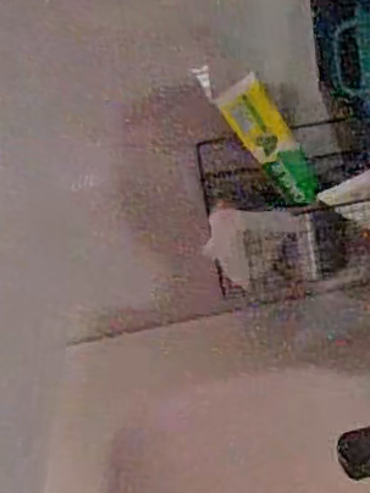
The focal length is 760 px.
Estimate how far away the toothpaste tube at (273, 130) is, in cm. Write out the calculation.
Edge pixels: (233, 85), (311, 203)
Actual size ~ 16.2 cm
Apparent size = sqrt((311 - 233)**2 + (203 - 85)**2) = 141 px
Depth = focal length * actual size / apparent size = 760 * 16.2 / 141 = 87.3 cm
